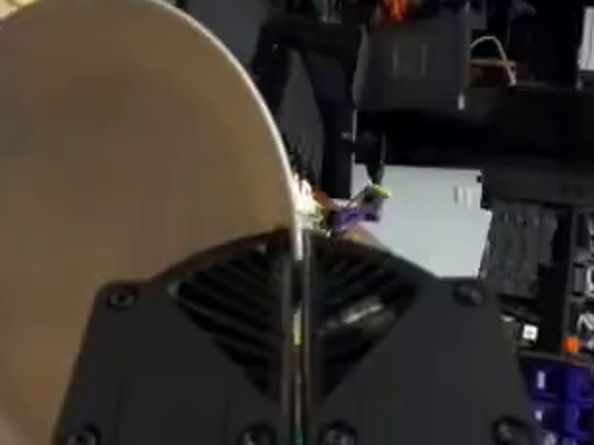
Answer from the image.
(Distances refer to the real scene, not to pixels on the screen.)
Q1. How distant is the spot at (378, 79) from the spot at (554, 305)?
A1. 1.95 metres

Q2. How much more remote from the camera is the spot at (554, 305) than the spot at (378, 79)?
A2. 1.28 metres

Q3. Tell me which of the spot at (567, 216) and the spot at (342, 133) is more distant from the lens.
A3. the spot at (567, 216)

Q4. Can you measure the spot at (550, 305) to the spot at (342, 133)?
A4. 1.72 metres

